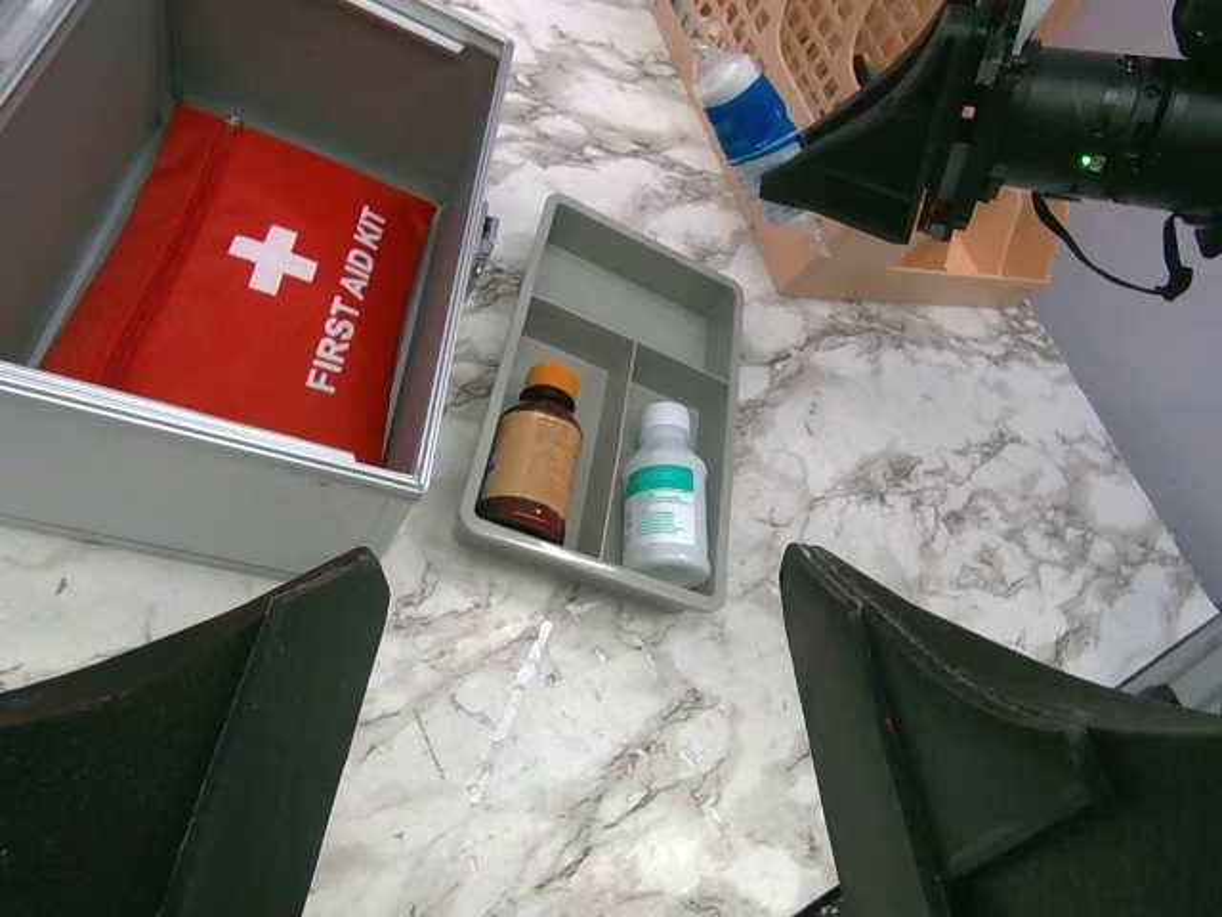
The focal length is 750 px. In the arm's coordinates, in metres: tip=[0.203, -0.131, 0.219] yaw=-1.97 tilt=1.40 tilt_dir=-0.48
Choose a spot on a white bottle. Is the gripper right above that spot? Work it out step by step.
White bottle: at (663, 476)
Spot straight below the gripper: (381, 734)
Gap right in the picture: about 0.118 m
Gap up in the picture: about 0.129 m
Picture right, in the arm's axes = (cos(yaw), sin(yaw)) = (cos(-1.97), sin(-1.97)) = (-0.389, -0.921)
Picture up, in the arm's axes = (-sin(yaw), cos(yaw)) = (0.921, -0.389)
Move = gap right * picture right + gap up * picture up = 0.118 * (-0.389, -0.921) + 0.129 * (0.921, -0.389) = (0.073, -0.159) m
Target = tip + move = (0.203, -0.131) + (0.073, -0.159) = (0.276, -0.290) m
Distance to move = sqrt(0.073^2 + (-0.159)^2) = 0.175 m
Lined up (within 0.02 m)? 0.175 >= 0.02, so no
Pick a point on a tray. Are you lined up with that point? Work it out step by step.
Tray: at (642, 319)
Spot straight below the gripper: (381, 734)
Gap right in the picture: about 0.130 m
Gap up in the picture: about 0.268 m
Picture right, in the arm's axes = (cos(yaw), sin(yaw)) = (cos(-1.97), sin(-1.97)) = (-0.389, -0.921)
Picture up, in the arm's axes = (-sin(yaw), cos(yaw)) = (0.921, -0.389)
Move = gap right * picture right + gap up * picture up = 0.130 * (-0.389, -0.921) + 0.268 * (0.921, -0.389) = (0.196, -0.224) m
Target = tip + move = (0.203, -0.131) + (0.196, -0.224) = (0.399, -0.355) m
Distance to move = sqrt(0.196^2 + (-0.224)^2) = 0.298 m
Lined up (within 0.02 m)? 0.298 >= 0.02, so no
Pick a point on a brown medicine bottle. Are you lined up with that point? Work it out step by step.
Brown medicine bottle: at (537, 447)
Spot straight below the gripper: (381, 734)
Gap right in the picture: about 0.048 m
Gap up in the picture: about 0.126 m
Picture right, in the arm's axes = (cos(yaw), sin(yaw)) = (cos(-1.97), sin(-1.97)) = (-0.389, -0.921)
Picture up, in the arm's axes = (-sin(yaw), cos(yaw)) = (0.921, -0.389)
Move = gap right * picture right + gap up * picture up = 0.048 * (-0.389, -0.921) + 0.126 * (0.921, -0.389) = (0.097, -0.093) m
Target = tip + move = (0.203, -0.131) + (0.097, -0.093) = (0.300, -0.224) m
Distance to move = sqrt(0.097^2 + (-0.093)^2) = 0.134 m
Lined up (within 0.02 m)? 0.134 >= 0.02, so no
